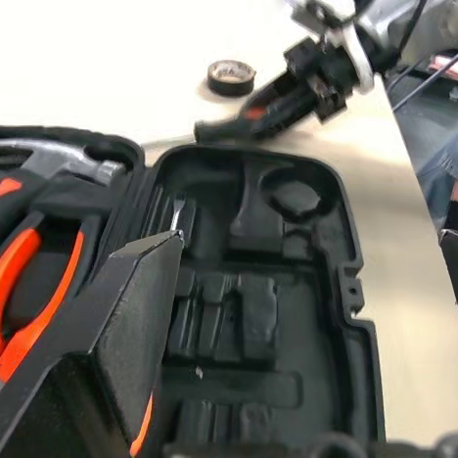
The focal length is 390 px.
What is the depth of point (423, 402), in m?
0.21
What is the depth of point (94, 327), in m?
0.06
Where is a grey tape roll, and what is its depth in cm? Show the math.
Location: (231, 78)
Opposite edges: (207, 74), (253, 83)
Size in the image = √((253 − 207)² + (83 − 74)²) = 47 px
Actual size ≈ 4.4 cm
Depth = focal length × actual size ÷ size in the image = 390 × 4.4 ÷ 47 = 36.5 cm
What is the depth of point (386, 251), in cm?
27.8
